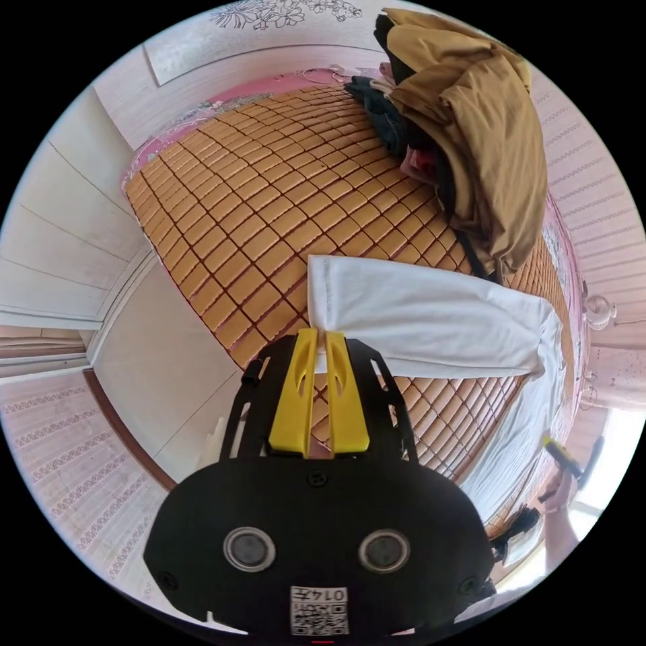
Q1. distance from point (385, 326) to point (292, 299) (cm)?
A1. 11.0

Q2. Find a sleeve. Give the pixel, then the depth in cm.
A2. (431, 317), 21.9 cm

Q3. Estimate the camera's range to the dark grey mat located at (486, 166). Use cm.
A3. not visible

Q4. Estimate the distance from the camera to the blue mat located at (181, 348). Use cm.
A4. not in frame

